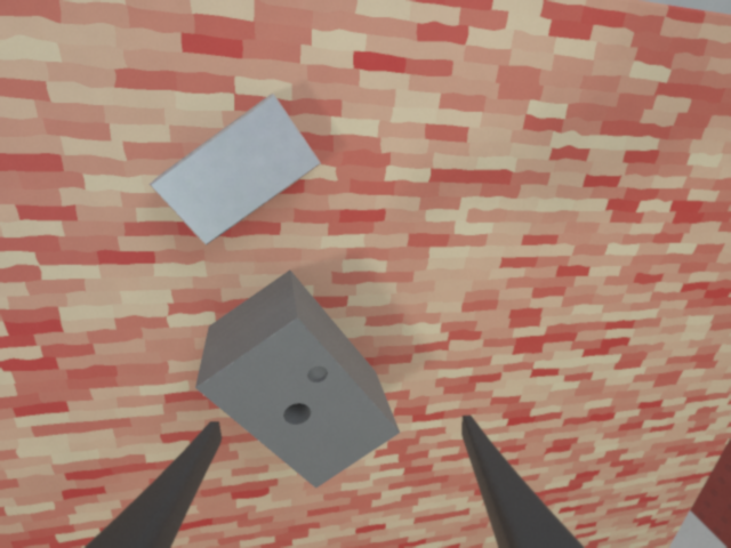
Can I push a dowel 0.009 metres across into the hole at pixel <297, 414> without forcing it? Yes.
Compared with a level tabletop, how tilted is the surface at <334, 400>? About 0°.
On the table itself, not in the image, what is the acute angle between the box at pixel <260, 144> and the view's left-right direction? About 32°.
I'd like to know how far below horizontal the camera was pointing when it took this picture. About 62°.
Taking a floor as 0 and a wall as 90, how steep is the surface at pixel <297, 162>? About 0°.
